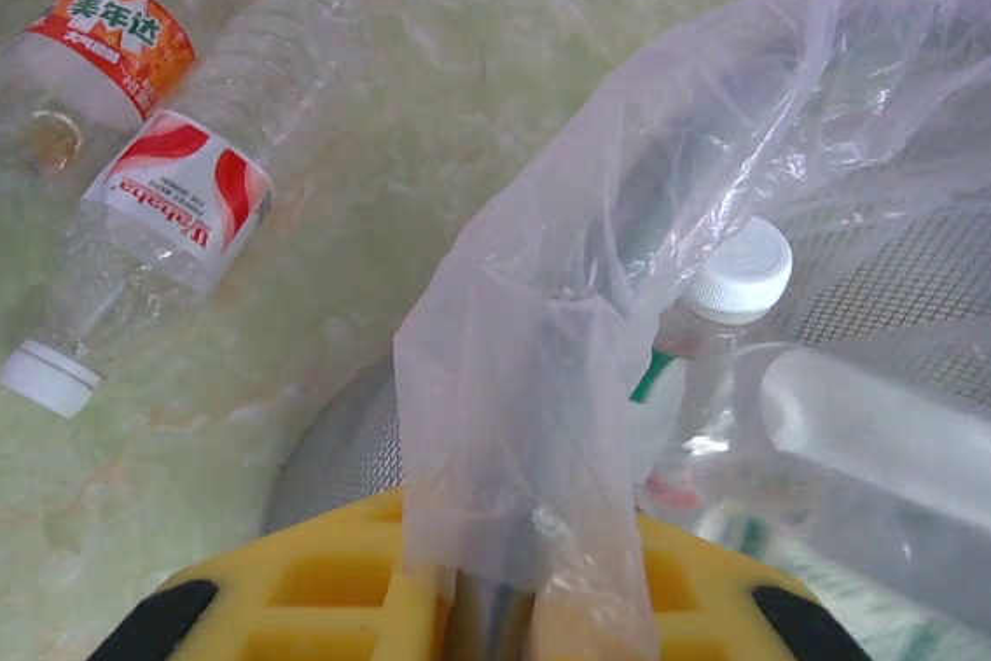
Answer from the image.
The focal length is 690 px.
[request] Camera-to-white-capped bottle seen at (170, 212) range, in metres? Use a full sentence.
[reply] From the viewpoint of this photo, the white-capped bottle seen at (170, 212) is 0.269 meters away.
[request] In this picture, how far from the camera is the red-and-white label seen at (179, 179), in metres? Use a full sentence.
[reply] The image puts the red-and-white label seen at (179, 179) at a depth of 0.274 meters.
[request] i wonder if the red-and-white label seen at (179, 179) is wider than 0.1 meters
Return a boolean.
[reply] False
